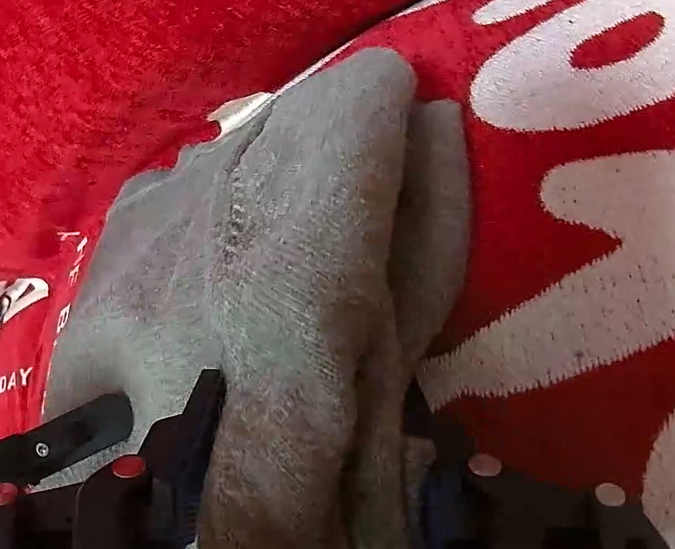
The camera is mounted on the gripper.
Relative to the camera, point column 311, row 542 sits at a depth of 0.08 metres.
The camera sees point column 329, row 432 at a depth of 0.09 metres.
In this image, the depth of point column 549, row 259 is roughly 0.11 metres.
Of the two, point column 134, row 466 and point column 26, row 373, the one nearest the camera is point column 134, row 466.
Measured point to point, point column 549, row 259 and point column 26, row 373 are 0.59 metres apart.
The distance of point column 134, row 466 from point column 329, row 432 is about 0.04 metres.
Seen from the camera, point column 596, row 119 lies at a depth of 0.12 metres.
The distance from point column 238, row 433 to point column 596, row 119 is 0.13 metres.
